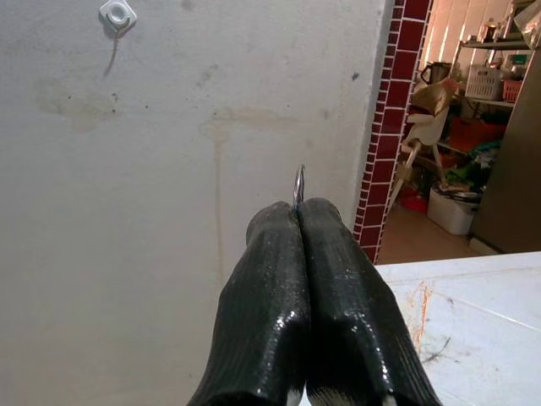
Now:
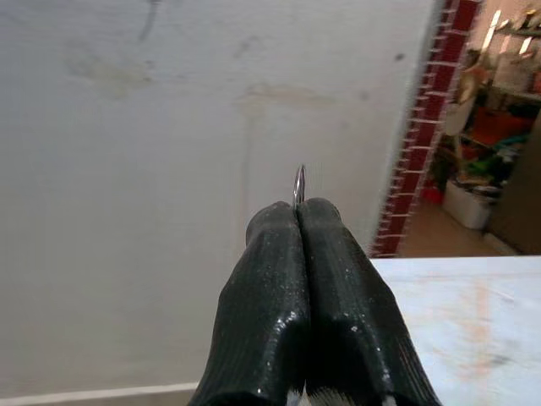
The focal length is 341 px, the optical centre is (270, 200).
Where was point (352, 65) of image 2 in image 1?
[310, 86]
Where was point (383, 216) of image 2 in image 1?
[356, 228]
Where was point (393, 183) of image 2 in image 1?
[361, 195]
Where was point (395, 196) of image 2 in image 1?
[365, 208]
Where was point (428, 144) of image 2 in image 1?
[394, 156]
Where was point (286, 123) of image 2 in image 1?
[252, 145]
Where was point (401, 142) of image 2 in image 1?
[366, 156]
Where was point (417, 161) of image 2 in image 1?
[382, 173]
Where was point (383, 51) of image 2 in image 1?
[339, 71]
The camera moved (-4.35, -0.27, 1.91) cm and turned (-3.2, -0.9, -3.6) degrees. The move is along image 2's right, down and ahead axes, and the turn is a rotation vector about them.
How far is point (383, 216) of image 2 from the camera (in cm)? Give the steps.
In image 1: (356, 228)
Lens distortion: small
With the camera's turn undone = (356, 228) rotated by (3.2, 0.9, 3.6) degrees = (360, 214)
Disparity in x = 360 - 383 = -23 px
Pixels from centre = 360 - 270 = 90 px
Depth = (focal length * move right - pixels from centre * move ahead) / disparity = (341 * (-4.35) - 90 * 1.91) / (-23) = (-1483.35 - 171.9) / (-23) = -1655.25 / (-23) = 72.0 cm
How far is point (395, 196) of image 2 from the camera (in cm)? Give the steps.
In image 1: (365, 208)
Lens distortion: small
With the camera's turn undone = (365, 208) rotated by (3.2, 0.9, 3.6) degrees = (371, 195)
Disparity in x = 371 - 395 = -24 px
Pixels from centre = 371 - 270 = 101 px
Depth = (focal length * move right - pixels from centre * move ahead) / disparity = (341 * (-4.35) - 101 * 1.91) / (-24) = (-1483.35 - 192.91) / (-24) = -1676.26 / (-24) = 69.8 cm
